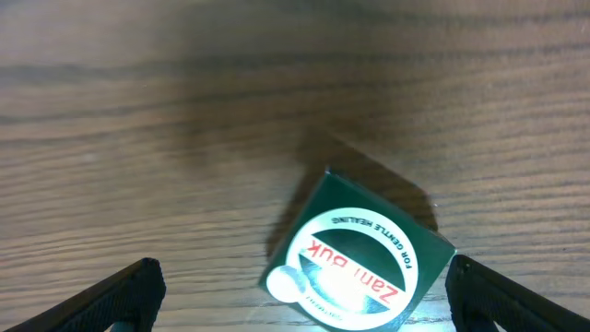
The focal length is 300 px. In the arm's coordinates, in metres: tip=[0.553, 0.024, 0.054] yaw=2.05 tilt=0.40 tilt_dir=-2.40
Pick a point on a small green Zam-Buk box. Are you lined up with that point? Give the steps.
Small green Zam-Buk box: at (359, 258)
Where the gripper would land: (304, 236)
Gap right in the picture ≈ 0.024 m
Gap up in the picture ≈ -0.008 m
Picture right, in the arm's axes = (cos(yaw), sin(yaw)) = (cos(2.05), sin(2.05)) = (-0.461, 0.887)
Picture up, in the arm's axes = (-sin(yaw), cos(yaw)) = (-0.887, -0.461)
Move = gap right × picture right + gap up × picture up = 0.024 × (-0.461, 0.887) + (-0.008) × (-0.887, -0.461) = (-0.004, 0.025) m
Target = tip + move = (0.553, 0.024) + (-0.004, 0.025) = (0.549, 0.049) m
Length of the move = √((-0.004)² + 0.025²) = 0.025 m
Lined up (within 0.02 m)? 0.025 ≥ 0.02, so no
